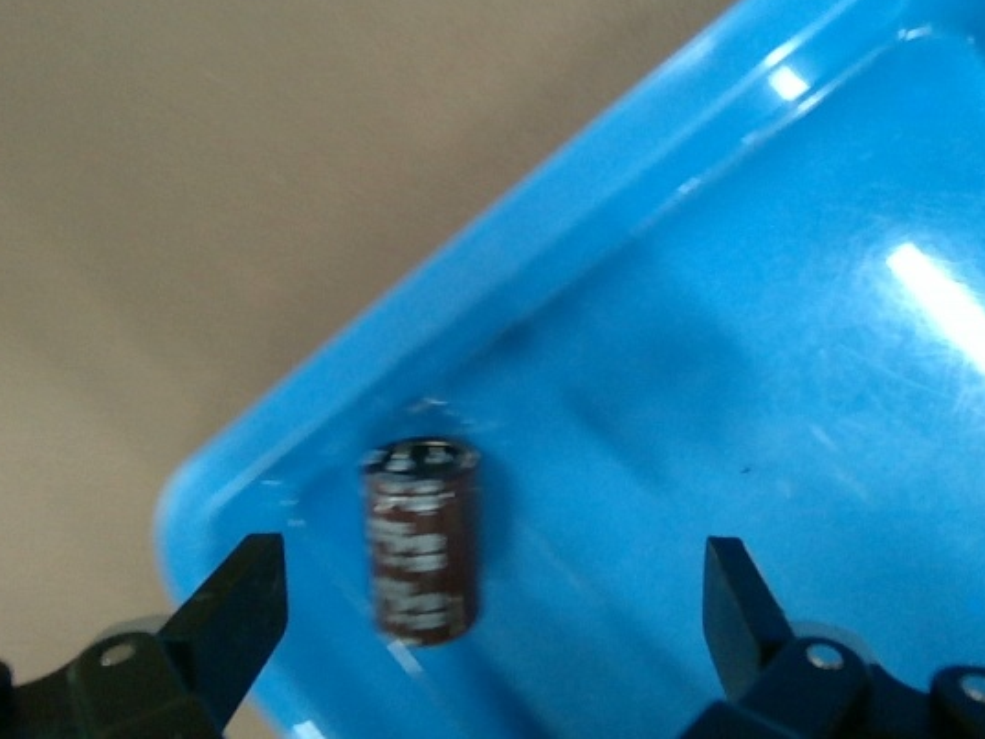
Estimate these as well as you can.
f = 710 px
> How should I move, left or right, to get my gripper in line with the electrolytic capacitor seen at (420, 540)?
It's left for the electrolytic capacitor seen at (420, 540).
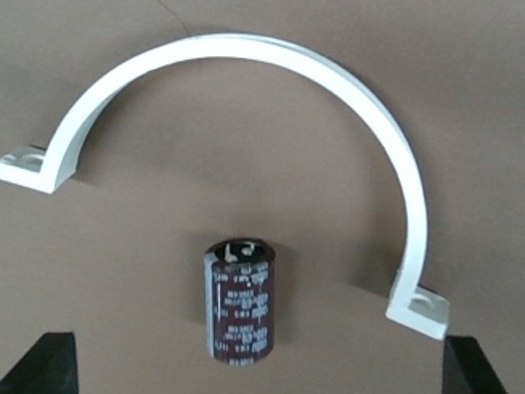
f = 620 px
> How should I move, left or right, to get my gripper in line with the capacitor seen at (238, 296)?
It's left for the capacitor seen at (238, 296).
